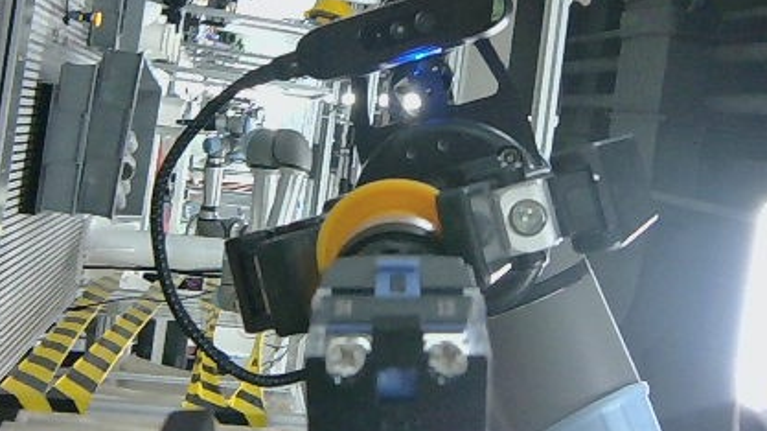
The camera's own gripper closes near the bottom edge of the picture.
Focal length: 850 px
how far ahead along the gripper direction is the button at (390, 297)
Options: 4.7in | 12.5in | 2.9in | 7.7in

2.9in

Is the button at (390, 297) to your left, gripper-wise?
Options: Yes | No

Yes

